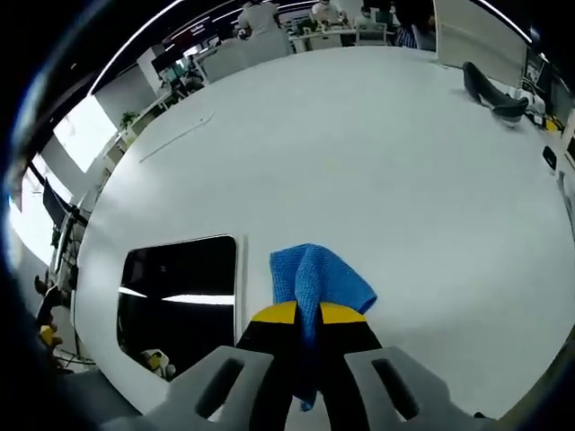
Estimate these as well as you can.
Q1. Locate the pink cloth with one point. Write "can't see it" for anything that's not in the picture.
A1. can't see it

Q2. What depth does the camera see the blue cleaning cloth seen at (314, 279) at in cm? Round it. Answer in a sentence. Write "can't see it" for anything that's not in the picture.
A2. I'd estimate 11 cm.

Q3. how far is it pixel (406, 211) to pixel (276, 288)
In cm, please. Round it. Tell me briefly.
A3. roughly 12 cm

Q4. Is the gap between the camera and pixel (260, 101) smaller than 20 cm? True or false?
A4. false

